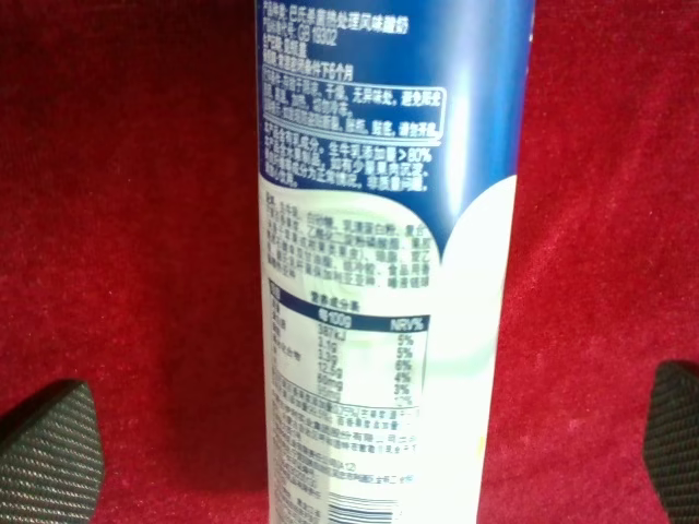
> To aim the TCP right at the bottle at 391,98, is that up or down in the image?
up
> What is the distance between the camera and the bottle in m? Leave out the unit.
0.101
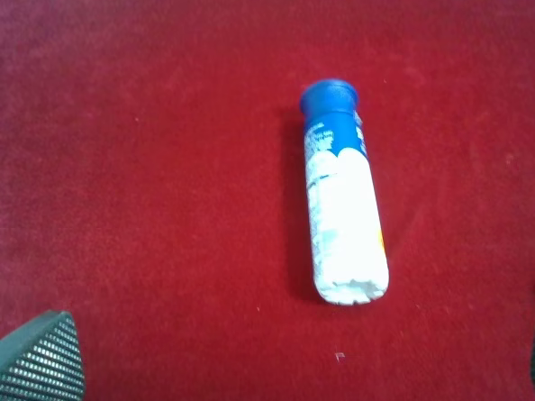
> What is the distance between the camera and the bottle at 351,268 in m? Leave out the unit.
0.356
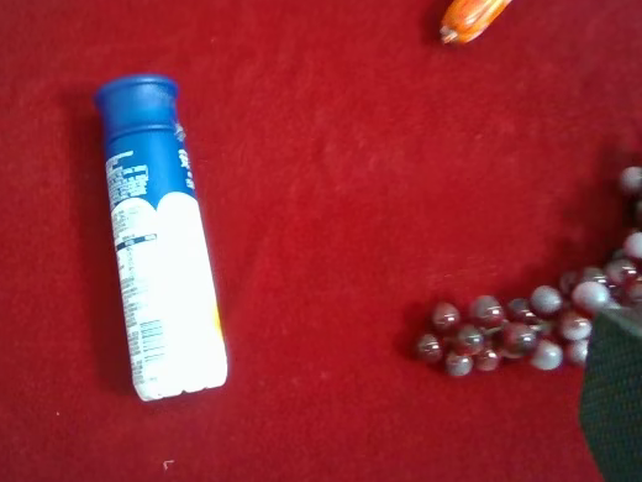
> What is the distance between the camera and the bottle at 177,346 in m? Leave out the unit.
0.384
